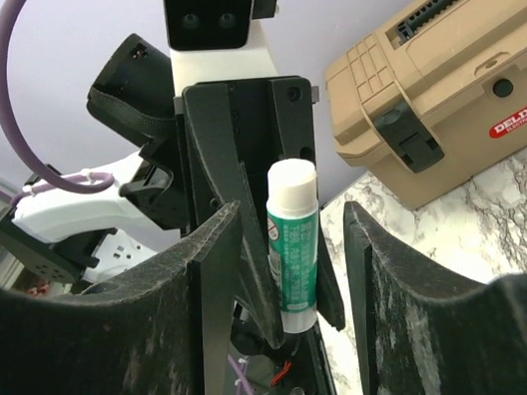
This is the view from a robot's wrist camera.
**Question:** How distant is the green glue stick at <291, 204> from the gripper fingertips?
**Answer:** Approximately 0.5 in.

